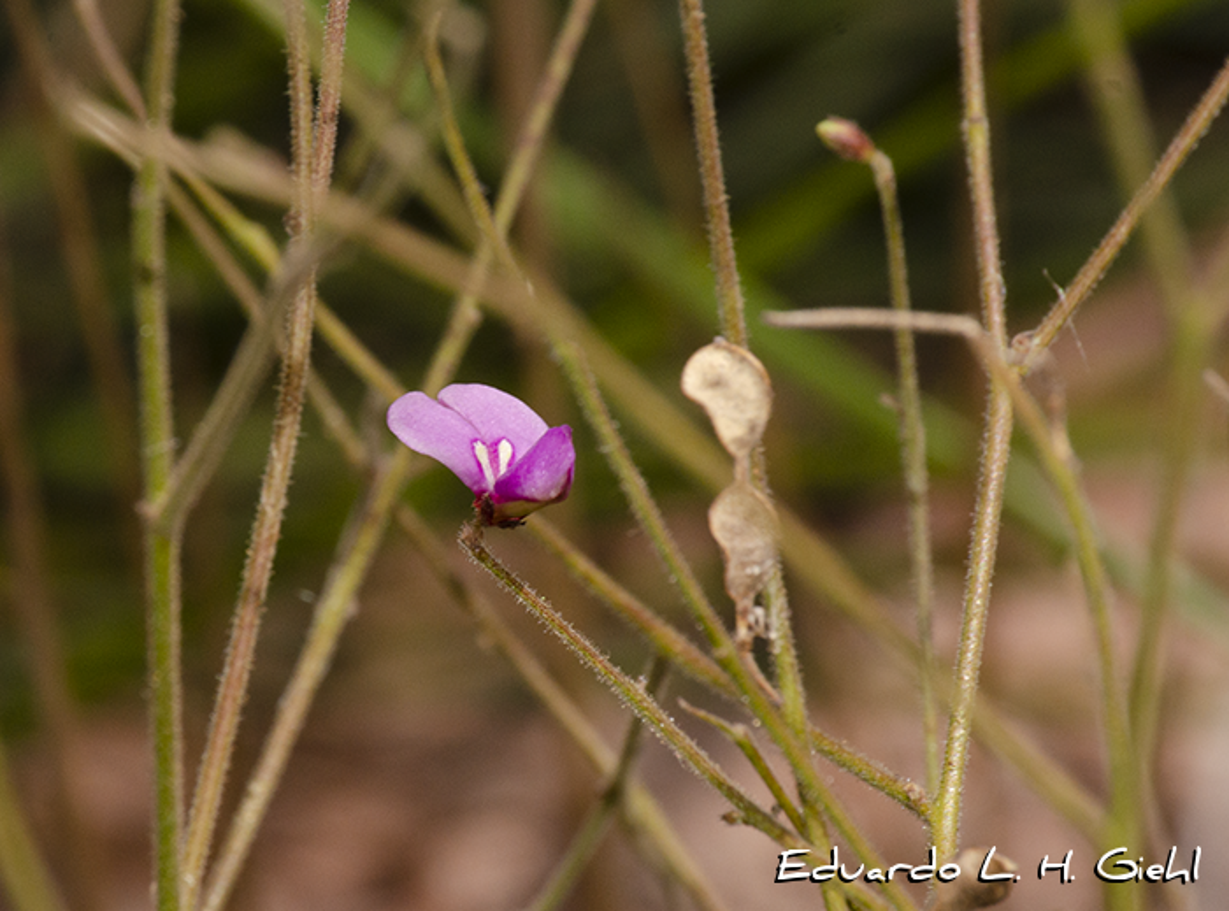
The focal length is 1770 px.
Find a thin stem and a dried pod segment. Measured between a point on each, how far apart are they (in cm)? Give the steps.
Thin stem: pixel (912, 460), depth: about 8.7 cm
Dried pod segment: pixel (745, 553), depth: about 6.7 cm
Offset in the image plane: about 1.0 cm
Depth offset = 8.7 - 6.7 = 2.0 cm
Straight-line distance = sqrt(offset in the image plane^2 + depth offset^2) = sqrt(1.0^2 + 2.0^2) = 2.2 cm
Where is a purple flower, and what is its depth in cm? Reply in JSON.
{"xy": [488, 448], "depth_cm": 7.1}
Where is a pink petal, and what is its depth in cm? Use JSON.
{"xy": [495, 415], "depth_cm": 7.2}
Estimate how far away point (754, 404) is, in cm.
6.6
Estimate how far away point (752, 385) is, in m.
0.066
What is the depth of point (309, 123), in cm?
7.6
